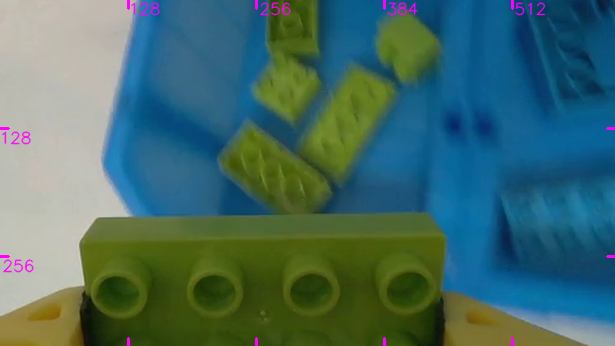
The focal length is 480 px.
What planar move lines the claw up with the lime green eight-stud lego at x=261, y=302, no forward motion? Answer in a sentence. Go 0.000m to the left and 0.012m up.
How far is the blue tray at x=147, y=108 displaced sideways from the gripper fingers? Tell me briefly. 0.054m to the left, approximately.
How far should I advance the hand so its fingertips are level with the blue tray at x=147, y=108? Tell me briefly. Estimated 0.142m.
